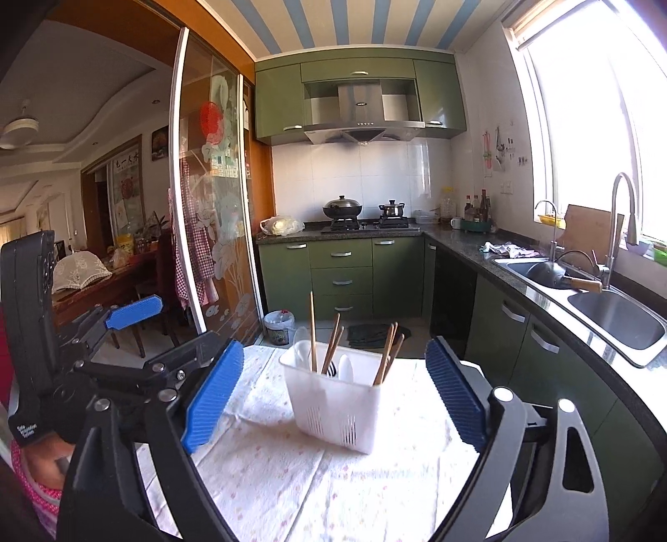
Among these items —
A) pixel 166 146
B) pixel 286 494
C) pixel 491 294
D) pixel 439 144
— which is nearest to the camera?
pixel 286 494

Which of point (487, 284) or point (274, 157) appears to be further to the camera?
point (274, 157)

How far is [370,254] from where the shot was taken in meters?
1.897

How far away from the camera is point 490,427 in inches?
2.51

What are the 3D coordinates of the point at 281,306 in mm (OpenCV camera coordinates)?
(-417, 258, 2103)

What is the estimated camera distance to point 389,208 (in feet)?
6.623

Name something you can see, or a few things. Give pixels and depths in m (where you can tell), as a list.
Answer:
- white spoon [345,369]: 0.325 m
- dark pan [550,275]: 0.683 m
- double sink [617,321]
- dark counter [467,246]

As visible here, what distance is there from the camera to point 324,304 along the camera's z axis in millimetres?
2069

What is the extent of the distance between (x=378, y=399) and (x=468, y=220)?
181.4cm

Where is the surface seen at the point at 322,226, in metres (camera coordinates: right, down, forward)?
(-0.077, -0.428, 2.205)

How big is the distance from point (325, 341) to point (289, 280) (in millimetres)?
551

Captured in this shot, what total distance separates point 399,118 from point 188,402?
2.563 meters

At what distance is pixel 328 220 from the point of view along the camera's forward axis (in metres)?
2.394

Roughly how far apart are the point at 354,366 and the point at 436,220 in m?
2.181

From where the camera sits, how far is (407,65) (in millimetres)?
1530

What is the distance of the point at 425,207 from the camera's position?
2.280 metres

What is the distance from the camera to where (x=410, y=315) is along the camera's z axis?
205.2 centimetres

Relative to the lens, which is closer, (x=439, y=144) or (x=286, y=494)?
(x=286, y=494)
